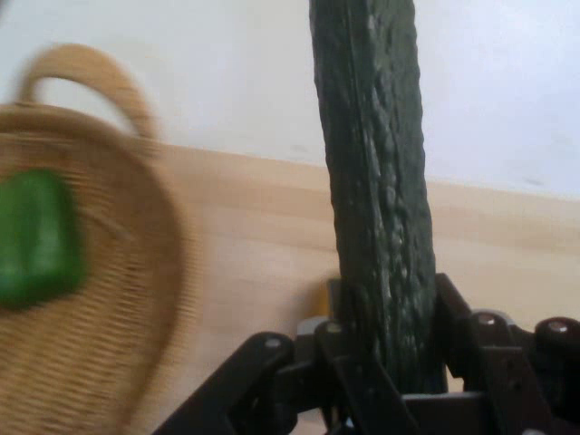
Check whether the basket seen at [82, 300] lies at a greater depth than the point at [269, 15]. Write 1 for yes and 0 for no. 0
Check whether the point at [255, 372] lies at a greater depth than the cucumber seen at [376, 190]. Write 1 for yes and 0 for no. 0
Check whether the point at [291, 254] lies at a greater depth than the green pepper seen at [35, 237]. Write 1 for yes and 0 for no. 1
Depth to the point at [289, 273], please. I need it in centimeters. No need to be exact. 40 centimeters
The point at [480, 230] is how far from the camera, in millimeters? 411 millimeters
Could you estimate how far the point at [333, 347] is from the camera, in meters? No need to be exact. 0.13 meters
